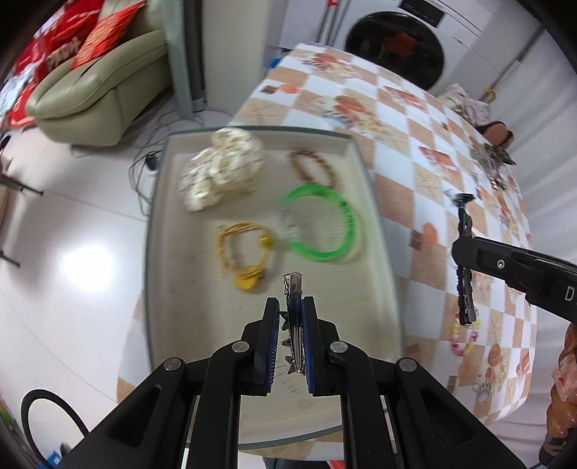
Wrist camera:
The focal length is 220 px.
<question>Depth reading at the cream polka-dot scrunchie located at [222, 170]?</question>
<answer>roughly 15.8 cm</answer>
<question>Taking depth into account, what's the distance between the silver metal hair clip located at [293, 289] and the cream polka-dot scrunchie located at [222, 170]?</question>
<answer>roughly 10.4 cm</answer>
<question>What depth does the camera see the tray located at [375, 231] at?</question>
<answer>roughly 21.0 cm</answer>
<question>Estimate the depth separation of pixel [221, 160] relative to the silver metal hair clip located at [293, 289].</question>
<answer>roughly 3.1 cm</answer>
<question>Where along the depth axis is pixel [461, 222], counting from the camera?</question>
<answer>roughly 12.3 cm</answer>
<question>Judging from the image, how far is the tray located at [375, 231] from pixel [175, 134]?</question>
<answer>roughly 23.1 cm</answer>
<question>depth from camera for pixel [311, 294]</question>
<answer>roughly 19.8 cm</answer>
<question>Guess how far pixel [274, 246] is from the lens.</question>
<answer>roughly 20.5 cm</answer>
